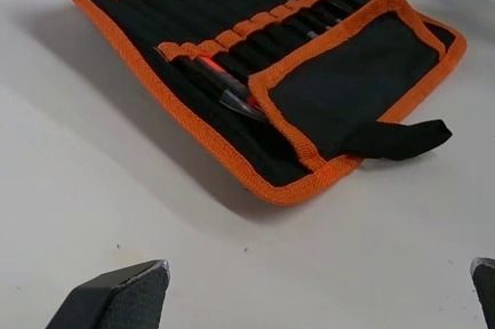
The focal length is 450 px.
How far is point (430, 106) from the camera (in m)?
0.241
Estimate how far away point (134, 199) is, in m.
0.161
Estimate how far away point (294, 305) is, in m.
0.149
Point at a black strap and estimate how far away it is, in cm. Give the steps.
Location: (373, 139)
Opposite edges: (395, 124), (396, 160)
Apparent size = sqrt((396 - 395)**2 + (160 - 124)**2) = 36 px
Physical size ~ 1.7 cm
Depth = focal length * physical size / apparent size = 450 * 1.7 / 36 = 21.2 cm
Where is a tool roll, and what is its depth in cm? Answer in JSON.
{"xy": [292, 67], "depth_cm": 21.7}
